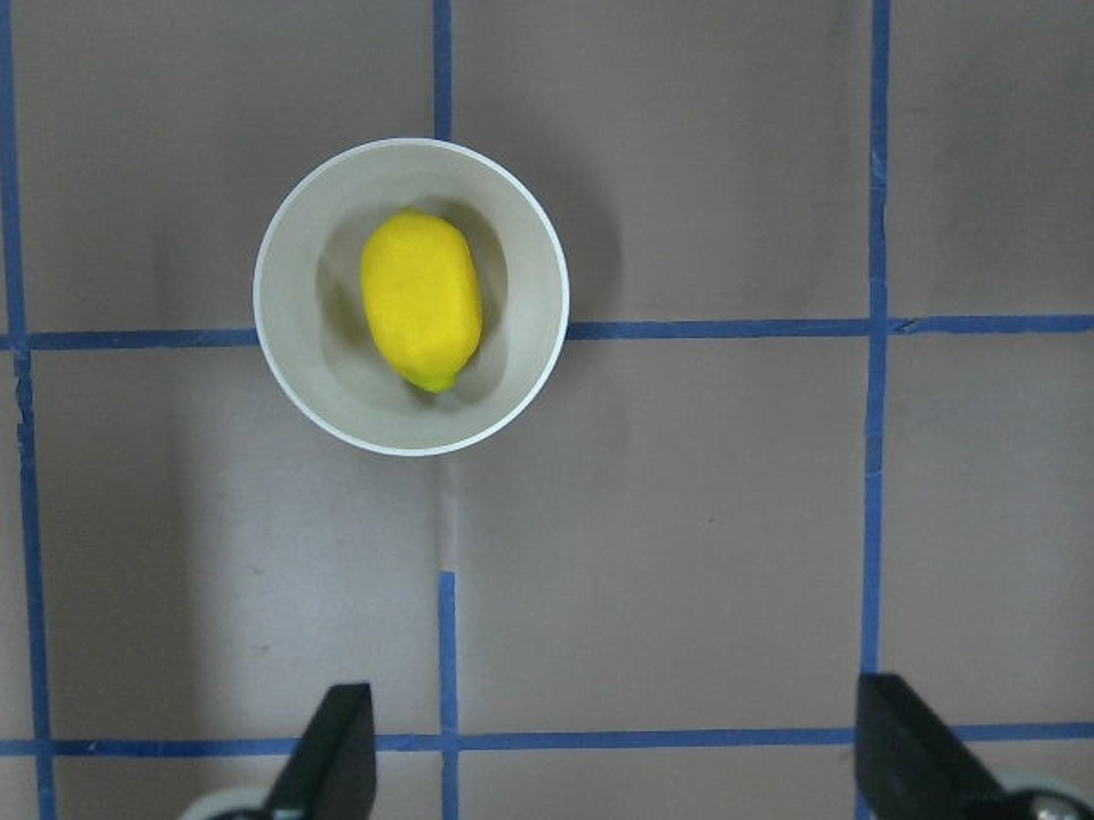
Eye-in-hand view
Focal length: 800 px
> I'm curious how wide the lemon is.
About 57 millimetres.
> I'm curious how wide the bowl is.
About 151 millimetres.
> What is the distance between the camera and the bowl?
About 419 millimetres.
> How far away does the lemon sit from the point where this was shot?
About 392 millimetres.
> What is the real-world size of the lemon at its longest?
About 94 millimetres.
